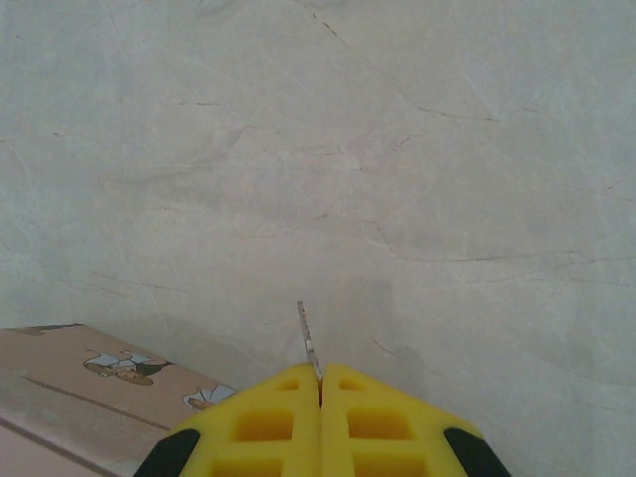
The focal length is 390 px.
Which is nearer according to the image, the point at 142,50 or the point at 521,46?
the point at 521,46

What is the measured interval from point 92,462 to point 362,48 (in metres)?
0.188

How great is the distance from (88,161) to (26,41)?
0.269ft

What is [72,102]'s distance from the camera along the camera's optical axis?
199 mm

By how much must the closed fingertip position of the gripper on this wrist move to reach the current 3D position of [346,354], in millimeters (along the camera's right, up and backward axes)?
(12, -13, -71)

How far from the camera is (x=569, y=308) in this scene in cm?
15.7

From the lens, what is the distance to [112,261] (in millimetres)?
182

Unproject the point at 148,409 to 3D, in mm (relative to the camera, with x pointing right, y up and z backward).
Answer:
(-54, -56, -127)

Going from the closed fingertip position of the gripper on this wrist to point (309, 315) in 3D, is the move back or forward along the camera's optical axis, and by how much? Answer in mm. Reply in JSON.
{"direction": "forward", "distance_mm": 75}

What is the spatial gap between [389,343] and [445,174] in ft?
0.253

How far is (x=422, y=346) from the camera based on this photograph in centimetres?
16.1

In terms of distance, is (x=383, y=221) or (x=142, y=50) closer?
(x=383, y=221)

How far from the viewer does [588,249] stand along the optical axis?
0.524ft

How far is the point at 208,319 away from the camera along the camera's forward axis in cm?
17.3

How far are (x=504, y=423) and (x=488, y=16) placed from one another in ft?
0.589

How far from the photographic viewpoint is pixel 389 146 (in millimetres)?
176

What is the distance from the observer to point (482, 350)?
158mm

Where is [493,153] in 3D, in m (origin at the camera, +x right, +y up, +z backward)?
(0.079, 0.038, -0.170)

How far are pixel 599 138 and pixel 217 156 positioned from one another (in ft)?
0.557

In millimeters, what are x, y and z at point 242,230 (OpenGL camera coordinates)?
(-32, 4, -177)

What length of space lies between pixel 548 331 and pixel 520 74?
0.113 meters

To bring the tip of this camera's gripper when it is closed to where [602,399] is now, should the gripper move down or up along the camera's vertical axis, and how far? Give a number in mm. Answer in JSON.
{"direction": "down", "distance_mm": 27}

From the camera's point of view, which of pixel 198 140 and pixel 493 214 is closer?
pixel 493 214

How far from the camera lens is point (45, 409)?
0.107 meters

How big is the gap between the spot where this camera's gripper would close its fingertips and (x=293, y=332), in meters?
0.076
